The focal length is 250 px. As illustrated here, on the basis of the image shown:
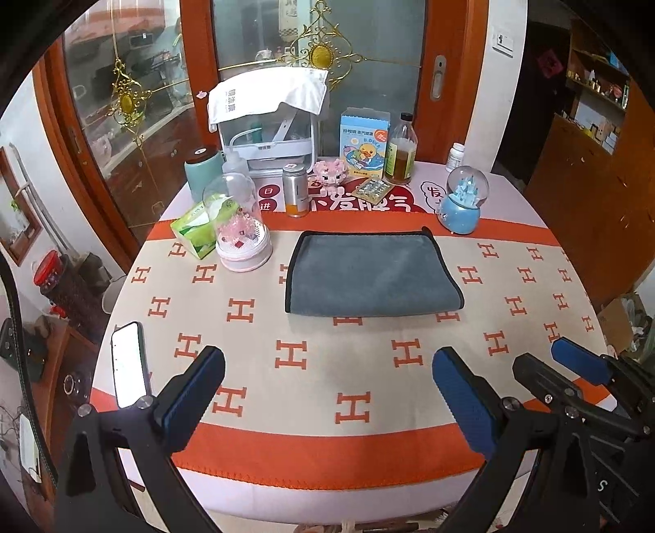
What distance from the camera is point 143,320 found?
384mm

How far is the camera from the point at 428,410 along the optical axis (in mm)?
303

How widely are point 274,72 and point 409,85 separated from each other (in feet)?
1.369

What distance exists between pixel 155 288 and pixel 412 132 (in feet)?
2.261

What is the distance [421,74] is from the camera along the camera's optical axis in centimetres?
53.3

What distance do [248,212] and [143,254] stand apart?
0.323 metres

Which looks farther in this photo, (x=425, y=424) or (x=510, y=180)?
(x=510, y=180)

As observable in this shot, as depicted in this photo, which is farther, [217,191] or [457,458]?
[217,191]

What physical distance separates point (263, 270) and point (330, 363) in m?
0.211

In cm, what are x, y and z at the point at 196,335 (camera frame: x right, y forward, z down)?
(-21.5, 37.2, 9.6)

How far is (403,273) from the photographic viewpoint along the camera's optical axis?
17.01 inches

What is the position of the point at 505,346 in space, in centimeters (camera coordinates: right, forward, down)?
(31.9, 35.3, 12.2)

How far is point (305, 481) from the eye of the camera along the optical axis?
247 mm

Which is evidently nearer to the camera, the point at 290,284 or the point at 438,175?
the point at 290,284

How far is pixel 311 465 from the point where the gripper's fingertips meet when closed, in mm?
246

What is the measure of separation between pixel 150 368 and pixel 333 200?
1.735 ft

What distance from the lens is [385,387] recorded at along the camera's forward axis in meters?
0.327

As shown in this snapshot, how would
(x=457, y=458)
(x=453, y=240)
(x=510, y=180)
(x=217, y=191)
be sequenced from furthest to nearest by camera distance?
(x=510, y=180)
(x=453, y=240)
(x=217, y=191)
(x=457, y=458)

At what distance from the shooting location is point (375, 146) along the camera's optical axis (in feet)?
1.904

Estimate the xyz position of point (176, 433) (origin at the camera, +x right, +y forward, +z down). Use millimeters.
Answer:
(-52, 64, 54)

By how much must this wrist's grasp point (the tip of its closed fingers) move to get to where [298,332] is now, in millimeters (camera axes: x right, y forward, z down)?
(-43, 251, 50)

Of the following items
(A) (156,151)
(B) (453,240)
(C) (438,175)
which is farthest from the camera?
(A) (156,151)

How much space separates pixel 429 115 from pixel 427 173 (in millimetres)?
203

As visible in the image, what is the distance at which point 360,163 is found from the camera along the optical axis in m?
0.631

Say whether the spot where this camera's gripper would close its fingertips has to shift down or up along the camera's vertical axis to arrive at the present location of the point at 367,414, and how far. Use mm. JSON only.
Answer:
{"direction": "down", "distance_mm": 151}

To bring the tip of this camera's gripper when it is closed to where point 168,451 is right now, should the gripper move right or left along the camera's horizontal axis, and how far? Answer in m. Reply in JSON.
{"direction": "left", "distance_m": 0.051}

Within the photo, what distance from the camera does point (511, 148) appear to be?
221.3 cm
